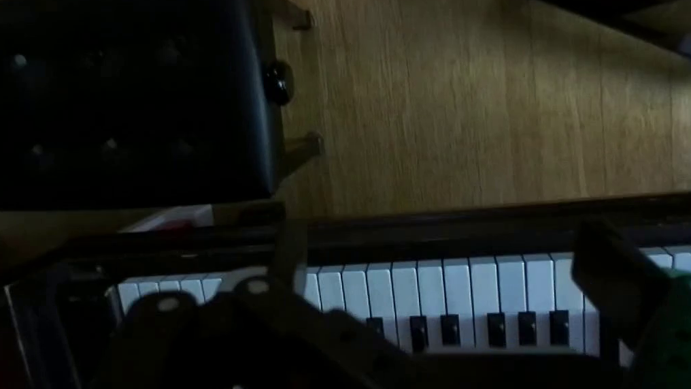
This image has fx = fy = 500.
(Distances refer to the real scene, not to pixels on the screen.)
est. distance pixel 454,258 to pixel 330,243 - 119 mm.
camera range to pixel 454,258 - 463 mm.
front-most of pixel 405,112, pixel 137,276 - Pixel 137,276.
